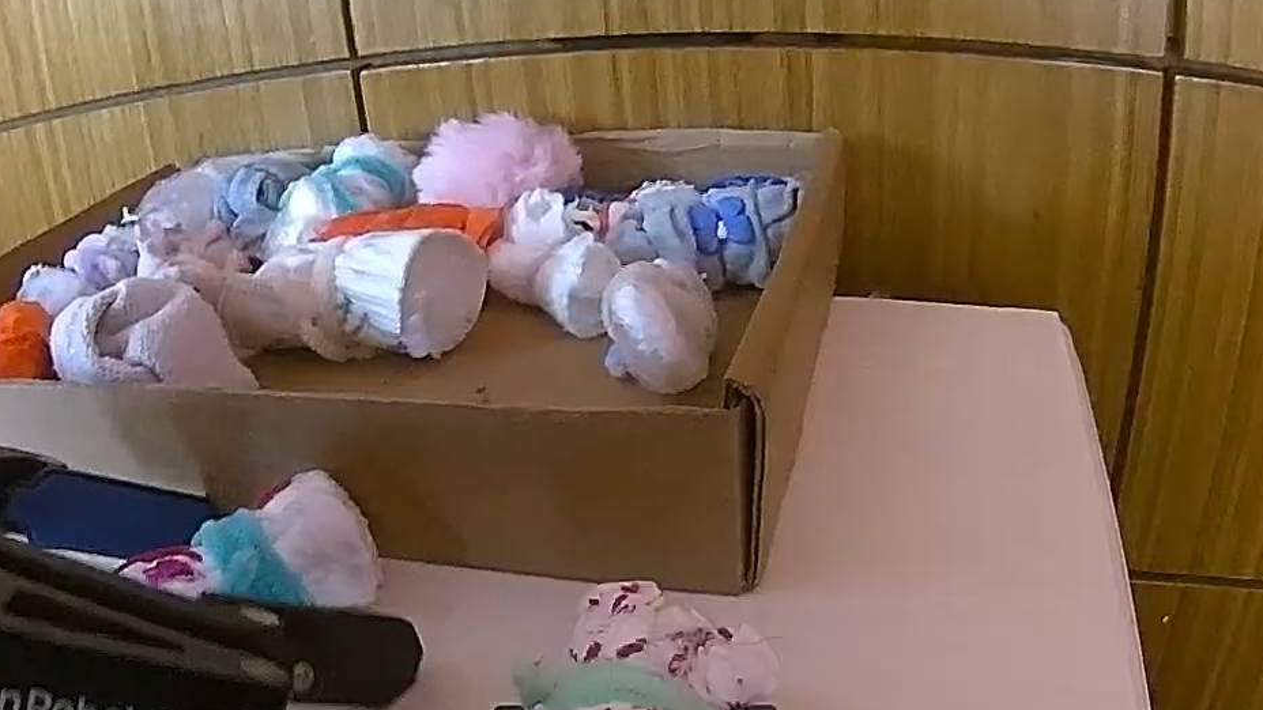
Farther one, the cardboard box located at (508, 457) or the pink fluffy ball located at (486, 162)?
the pink fluffy ball
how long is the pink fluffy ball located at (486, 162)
around 56 millimeters
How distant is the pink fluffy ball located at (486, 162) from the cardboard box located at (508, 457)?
around 172 millimeters
